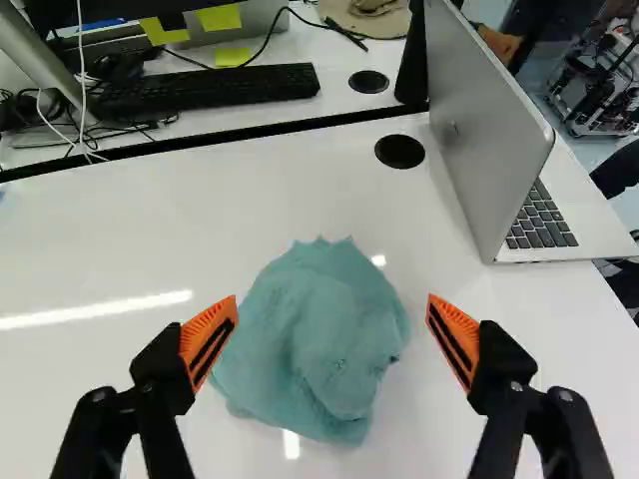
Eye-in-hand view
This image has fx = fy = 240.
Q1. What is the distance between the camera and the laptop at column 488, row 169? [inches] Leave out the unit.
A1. 9.1

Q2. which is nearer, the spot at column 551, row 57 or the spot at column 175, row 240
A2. spot at column 175, row 240

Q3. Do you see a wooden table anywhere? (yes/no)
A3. No

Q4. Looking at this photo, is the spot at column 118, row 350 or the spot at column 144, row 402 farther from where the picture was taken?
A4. spot at column 118, row 350

